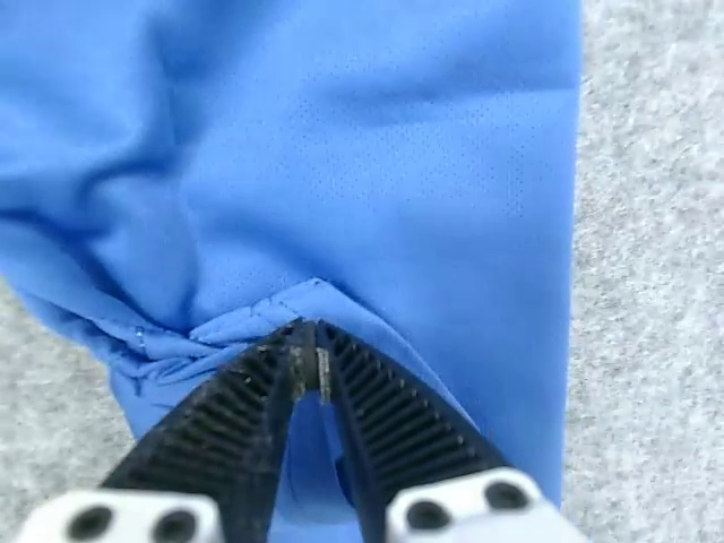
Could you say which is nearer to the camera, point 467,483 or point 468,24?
point 467,483

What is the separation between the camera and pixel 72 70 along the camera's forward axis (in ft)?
0.381

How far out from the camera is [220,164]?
0.420ft

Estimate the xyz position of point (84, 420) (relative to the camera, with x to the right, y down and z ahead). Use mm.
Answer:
(-81, 47, 154)

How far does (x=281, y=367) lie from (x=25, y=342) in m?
0.080

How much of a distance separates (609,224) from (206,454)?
13.9 centimetres

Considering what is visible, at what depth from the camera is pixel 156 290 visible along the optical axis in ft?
0.434

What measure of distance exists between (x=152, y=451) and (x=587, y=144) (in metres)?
0.140

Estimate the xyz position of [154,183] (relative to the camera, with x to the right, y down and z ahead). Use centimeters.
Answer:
(-4.9, -2.0, 12.7)

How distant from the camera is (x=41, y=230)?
0.123m

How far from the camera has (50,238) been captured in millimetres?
124

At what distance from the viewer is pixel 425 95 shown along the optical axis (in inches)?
5.20

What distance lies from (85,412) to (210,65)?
0.349ft

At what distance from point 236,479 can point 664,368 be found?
174 mm

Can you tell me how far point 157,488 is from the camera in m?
0.080

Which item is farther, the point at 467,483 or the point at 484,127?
the point at 484,127

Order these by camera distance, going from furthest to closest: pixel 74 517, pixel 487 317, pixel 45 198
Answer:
pixel 487 317 → pixel 45 198 → pixel 74 517

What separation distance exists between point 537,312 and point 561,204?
3.3cm

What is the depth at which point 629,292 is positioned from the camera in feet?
0.580

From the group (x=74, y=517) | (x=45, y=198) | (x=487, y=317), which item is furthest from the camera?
(x=487, y=317)

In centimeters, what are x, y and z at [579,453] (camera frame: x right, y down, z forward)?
(8.6, 7.3, 19.8)

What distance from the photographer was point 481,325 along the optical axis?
15.3 cm

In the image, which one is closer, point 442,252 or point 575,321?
point 442,252
